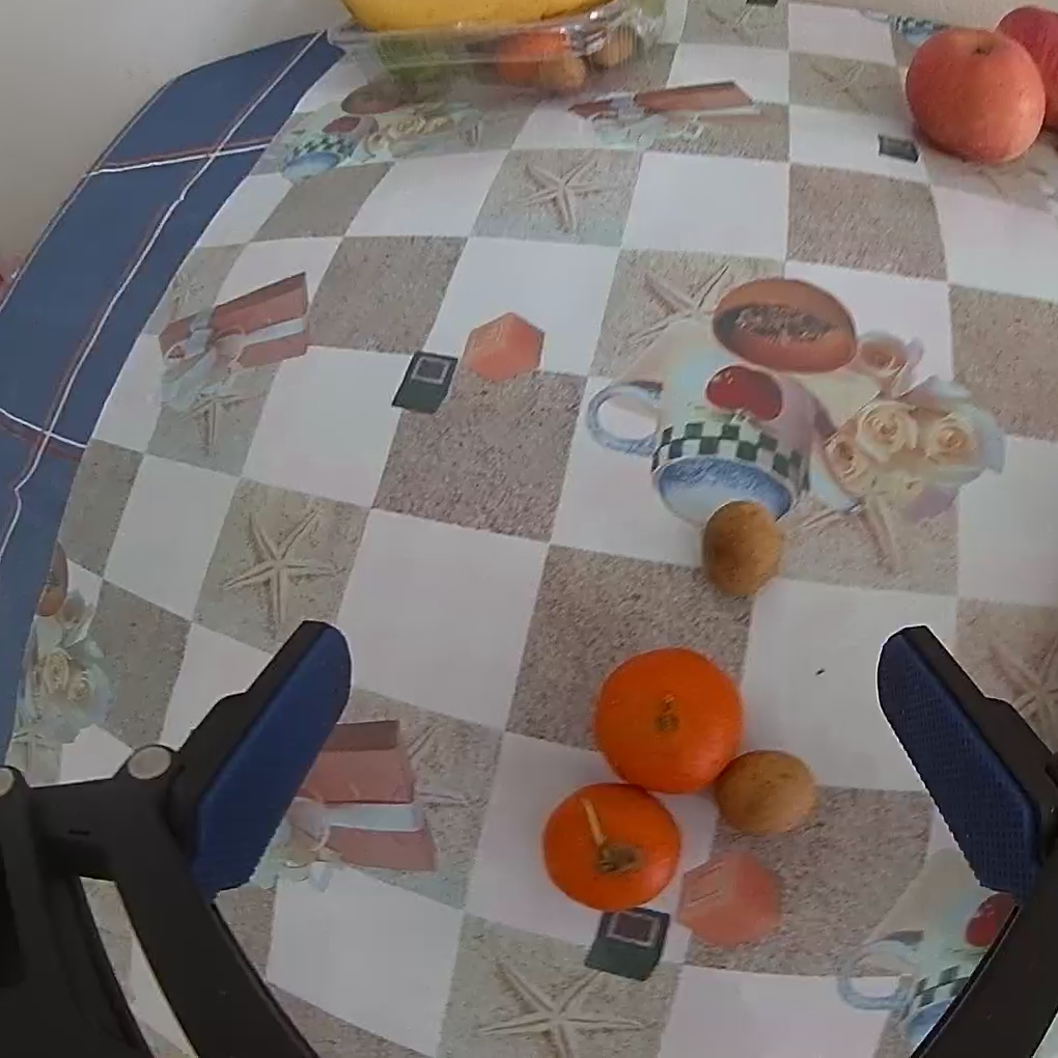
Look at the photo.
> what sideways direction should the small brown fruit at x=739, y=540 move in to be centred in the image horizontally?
left
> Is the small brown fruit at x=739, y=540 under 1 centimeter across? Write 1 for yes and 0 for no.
0
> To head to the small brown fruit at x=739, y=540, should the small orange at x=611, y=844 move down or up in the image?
up
